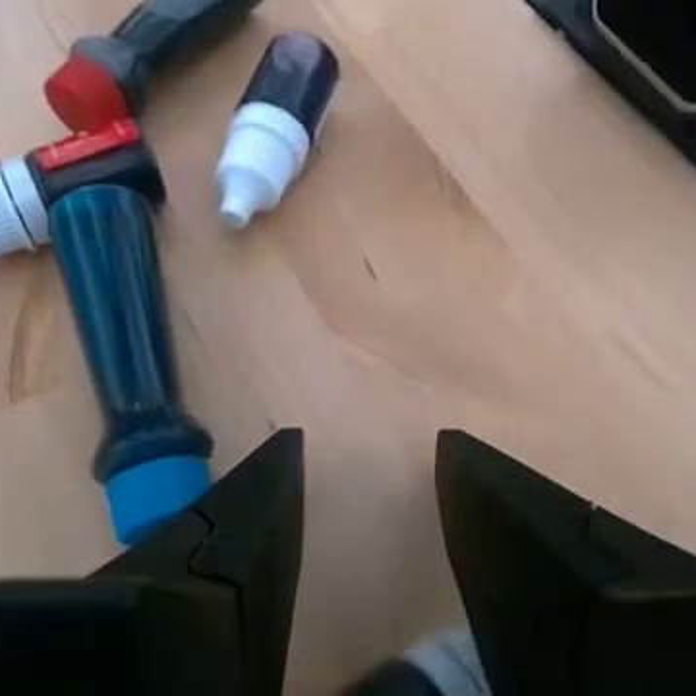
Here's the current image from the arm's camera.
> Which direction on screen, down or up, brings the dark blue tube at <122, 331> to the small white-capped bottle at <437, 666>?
down
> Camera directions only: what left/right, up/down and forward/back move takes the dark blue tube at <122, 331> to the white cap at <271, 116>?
right by 22 mm; up by 43 mm; forward by 23 mm
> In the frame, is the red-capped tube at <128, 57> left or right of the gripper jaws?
left
